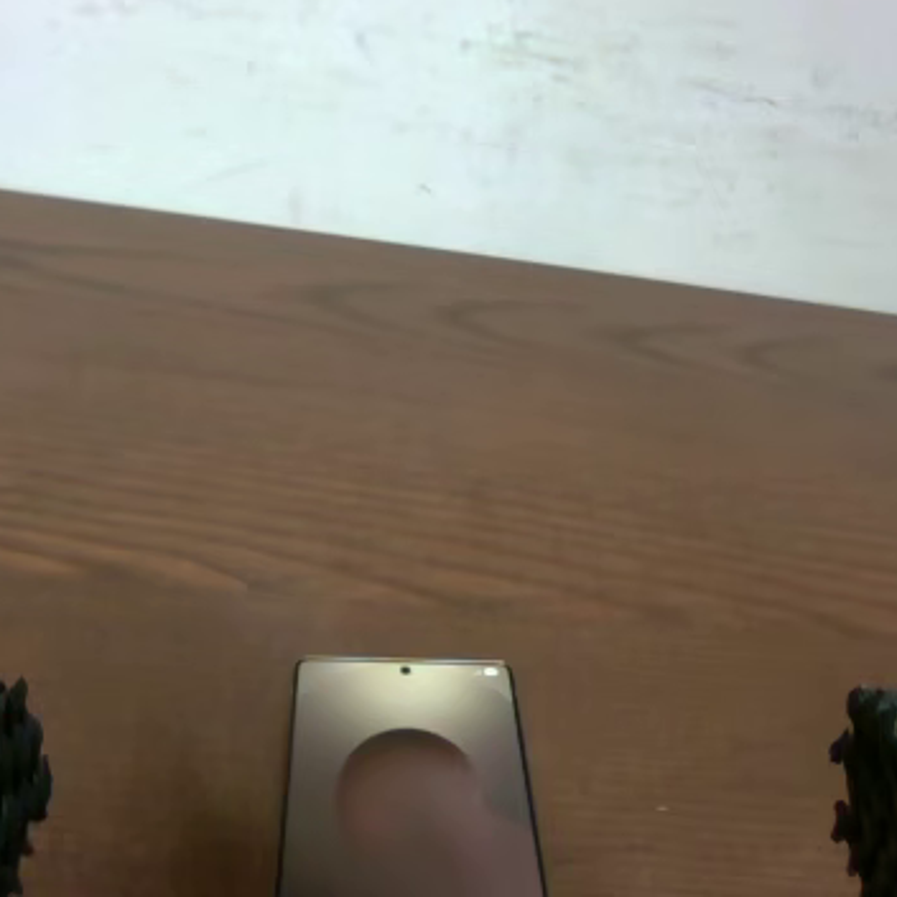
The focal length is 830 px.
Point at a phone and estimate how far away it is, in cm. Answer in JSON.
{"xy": [409, 811], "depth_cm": 25.8}
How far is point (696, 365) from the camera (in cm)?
52.7
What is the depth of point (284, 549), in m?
0.340
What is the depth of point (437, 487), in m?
0.385
